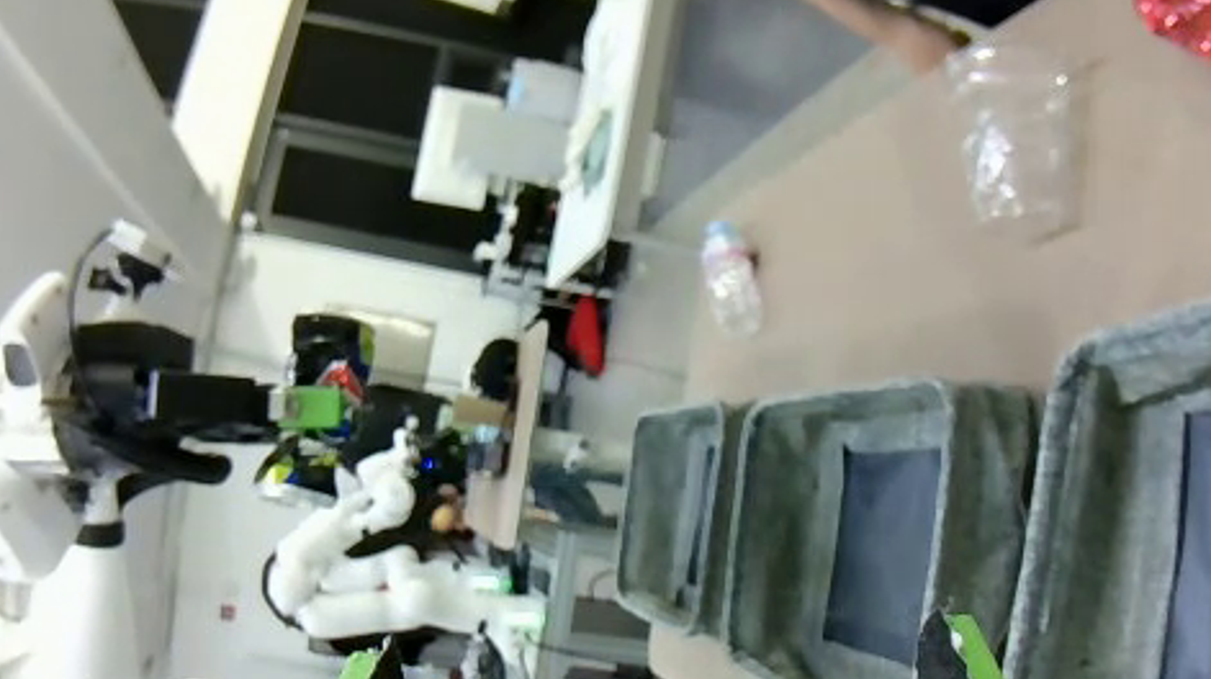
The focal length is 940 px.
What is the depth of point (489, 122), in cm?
435.3
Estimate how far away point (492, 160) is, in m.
4.354
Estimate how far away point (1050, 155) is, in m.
0.552
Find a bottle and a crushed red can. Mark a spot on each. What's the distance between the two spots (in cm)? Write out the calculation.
Bottle: at (726, 258), depth ≈ 103.5 cm
Crushed red can: at (1194, 1), depth ≈ 38.6 cm
Offset in the image plane ≈ 18.6 cm
Depth offset = 103.5 - 38.6 = 64.9 cm
Distance = sqrt(offset in the image plane^2 + depth offset^2) = sqrt(18.6^2 + 64.9^2) = 67.5 cm
